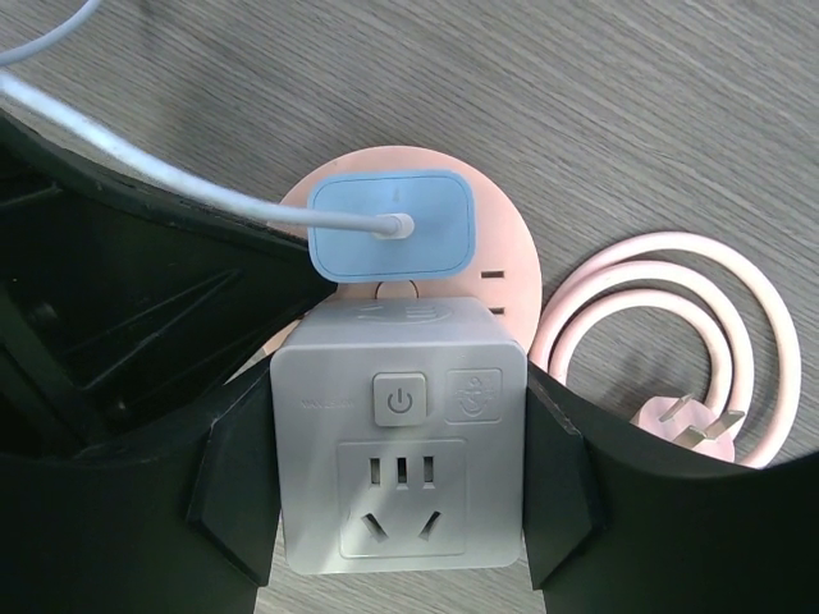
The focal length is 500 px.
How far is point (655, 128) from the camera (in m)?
0.194
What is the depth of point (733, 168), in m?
0.197
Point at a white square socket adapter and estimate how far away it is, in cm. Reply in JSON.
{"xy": [399, 393], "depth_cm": 11.1}
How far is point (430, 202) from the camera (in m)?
0.126
